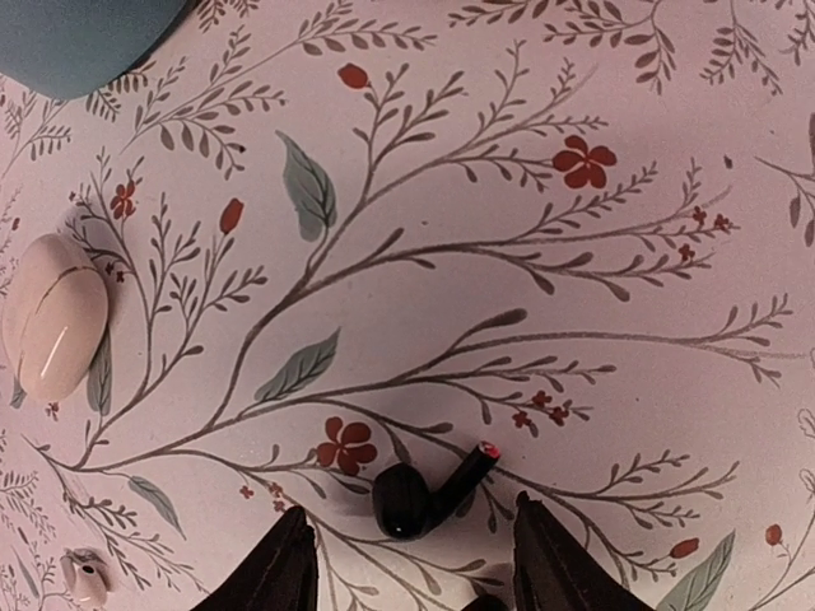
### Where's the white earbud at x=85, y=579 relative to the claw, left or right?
left

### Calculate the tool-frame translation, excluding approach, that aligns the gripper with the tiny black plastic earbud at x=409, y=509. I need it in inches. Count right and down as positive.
(0.0, -0.3)

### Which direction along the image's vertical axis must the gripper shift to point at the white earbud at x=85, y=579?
down

